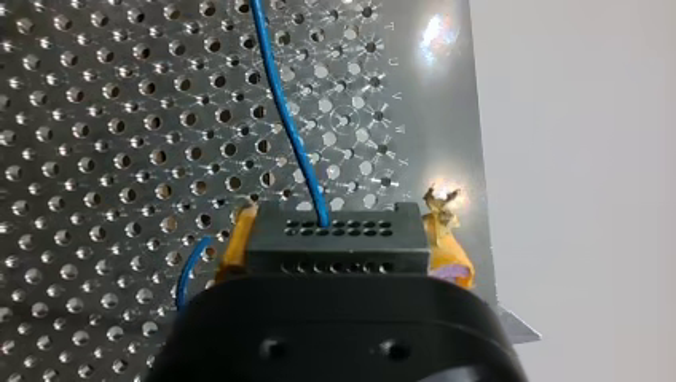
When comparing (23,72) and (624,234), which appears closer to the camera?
(23,72)

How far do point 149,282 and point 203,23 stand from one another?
0.161 metres

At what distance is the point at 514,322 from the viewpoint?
1.086 ft

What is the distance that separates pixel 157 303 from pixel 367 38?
8.28 inches

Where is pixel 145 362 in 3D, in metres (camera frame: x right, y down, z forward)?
(-0.123, 0.100, 0.306)

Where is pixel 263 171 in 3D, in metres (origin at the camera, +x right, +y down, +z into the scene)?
(-0.047, -0.021, 0.297)

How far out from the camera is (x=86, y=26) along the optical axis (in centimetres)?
27.5

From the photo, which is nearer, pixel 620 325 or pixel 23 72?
pixel 23 72

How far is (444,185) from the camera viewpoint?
311mm

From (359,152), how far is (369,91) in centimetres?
3.8

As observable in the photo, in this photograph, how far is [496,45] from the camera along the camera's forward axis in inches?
12.43

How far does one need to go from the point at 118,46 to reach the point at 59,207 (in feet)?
0.332

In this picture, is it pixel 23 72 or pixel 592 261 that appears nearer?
pixel 23 72

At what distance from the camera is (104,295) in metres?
0.297

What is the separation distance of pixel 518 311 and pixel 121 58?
30.0cm

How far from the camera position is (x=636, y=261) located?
0.340 meters

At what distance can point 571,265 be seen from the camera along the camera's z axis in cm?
33.5

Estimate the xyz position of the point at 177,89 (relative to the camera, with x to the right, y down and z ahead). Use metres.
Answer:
(-0.096, -0.068, 0.285)

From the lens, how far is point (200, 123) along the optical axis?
28.9 centimetres

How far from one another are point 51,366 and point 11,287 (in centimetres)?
5.5

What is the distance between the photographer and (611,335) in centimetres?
34.2
